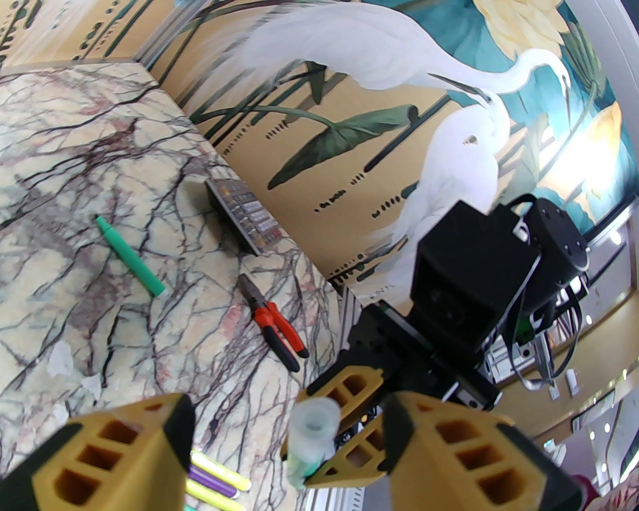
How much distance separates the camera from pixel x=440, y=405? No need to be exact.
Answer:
The camera is 7 cm from pixel x=440, y=405.
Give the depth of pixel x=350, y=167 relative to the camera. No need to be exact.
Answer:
68 cm.
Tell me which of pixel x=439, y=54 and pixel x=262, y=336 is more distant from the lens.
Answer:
pixel x=439, y=54
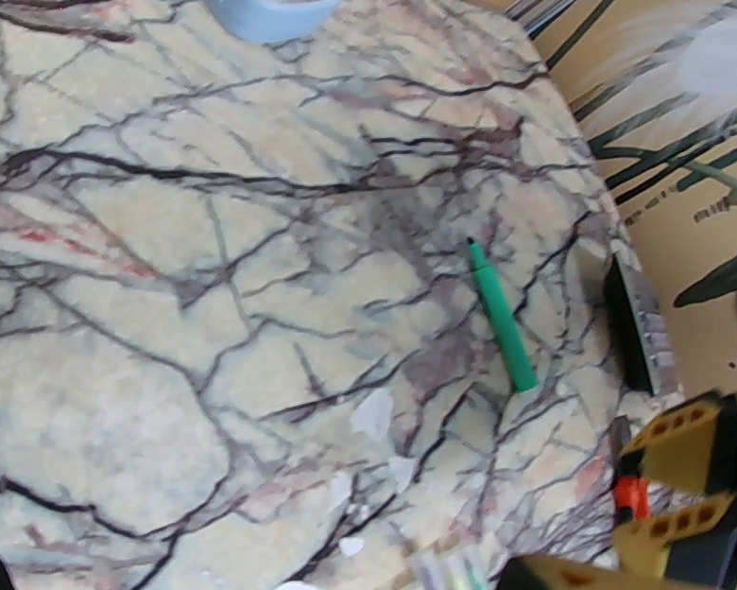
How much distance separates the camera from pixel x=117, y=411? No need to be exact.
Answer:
The camera is 25 cm from pixel x=117, y=411.
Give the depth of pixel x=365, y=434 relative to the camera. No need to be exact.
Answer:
33 cm.
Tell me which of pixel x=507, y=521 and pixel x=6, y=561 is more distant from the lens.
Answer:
pixel x=507, y=521
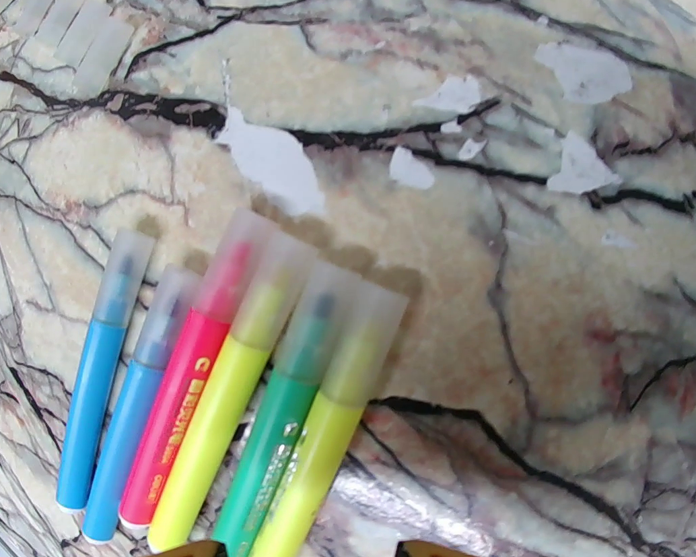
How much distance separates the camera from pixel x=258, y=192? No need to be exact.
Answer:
The camera is 15 cm from pixel x=258, y=192.
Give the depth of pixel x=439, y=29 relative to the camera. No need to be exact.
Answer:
14 cm.
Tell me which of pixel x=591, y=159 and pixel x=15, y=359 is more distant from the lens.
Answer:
pixel x=15, y=359
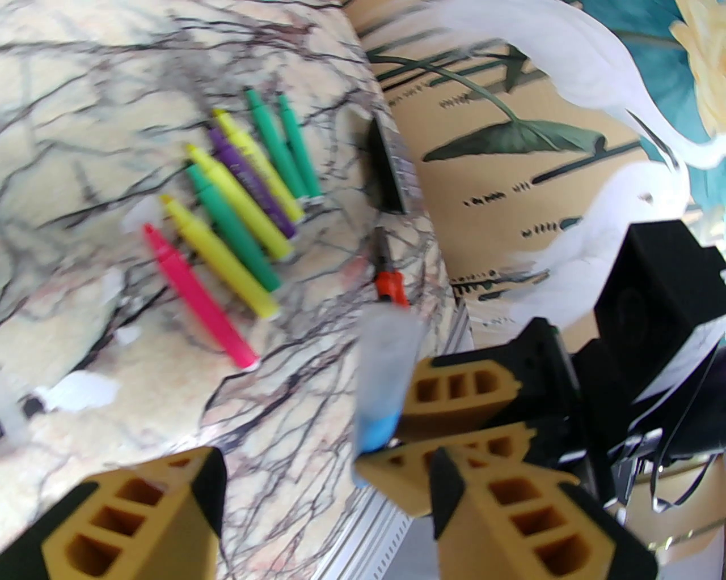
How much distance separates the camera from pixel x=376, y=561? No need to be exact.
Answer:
The camera is 34 cm from pixel x=376, y=561.
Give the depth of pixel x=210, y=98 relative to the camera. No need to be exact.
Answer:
28 cm.
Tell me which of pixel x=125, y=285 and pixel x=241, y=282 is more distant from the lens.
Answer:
pixel x=241, y=282
